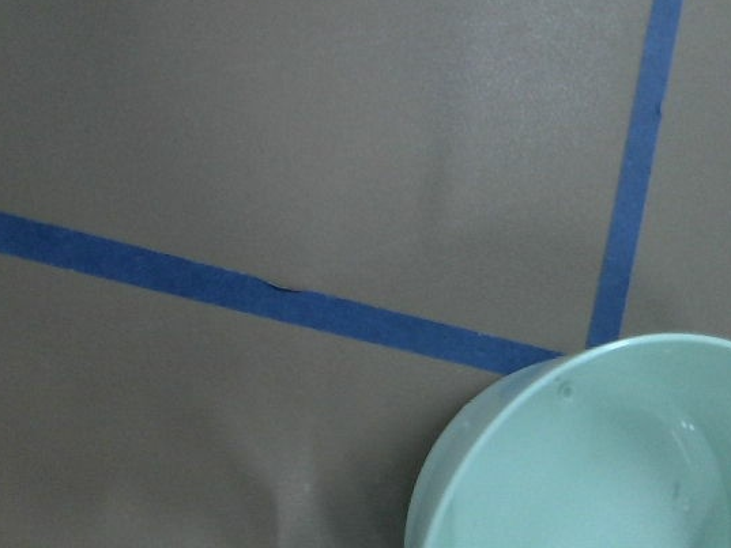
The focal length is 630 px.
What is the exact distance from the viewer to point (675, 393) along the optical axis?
168 mm

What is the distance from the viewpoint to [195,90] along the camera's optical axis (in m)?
0.163

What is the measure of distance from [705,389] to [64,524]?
6.46 inches

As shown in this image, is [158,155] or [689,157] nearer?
[158,155]

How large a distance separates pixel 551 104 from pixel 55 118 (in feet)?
0.438

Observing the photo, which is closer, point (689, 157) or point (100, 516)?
point (100, 516)

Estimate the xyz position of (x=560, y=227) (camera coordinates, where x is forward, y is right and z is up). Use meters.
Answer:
(0.181, 0.055, 0.013)

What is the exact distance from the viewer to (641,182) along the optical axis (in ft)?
0.608

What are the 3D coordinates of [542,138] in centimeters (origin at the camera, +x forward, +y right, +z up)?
(18.0, 5.0, 3.9)

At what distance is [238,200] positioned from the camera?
16.5 centimetres

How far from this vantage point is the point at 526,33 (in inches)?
7.07

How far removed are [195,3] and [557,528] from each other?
17.2 centimetres

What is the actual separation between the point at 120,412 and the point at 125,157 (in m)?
0.065

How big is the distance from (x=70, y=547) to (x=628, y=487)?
14.9cm

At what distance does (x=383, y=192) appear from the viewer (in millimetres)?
172

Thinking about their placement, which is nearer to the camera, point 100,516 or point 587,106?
point 100,516

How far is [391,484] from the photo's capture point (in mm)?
171

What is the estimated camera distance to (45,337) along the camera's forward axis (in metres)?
0.156

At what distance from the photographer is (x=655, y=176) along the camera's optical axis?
18.6cm

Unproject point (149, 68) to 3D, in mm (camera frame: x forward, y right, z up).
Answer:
(161, -56, 53)

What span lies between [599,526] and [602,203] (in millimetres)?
91
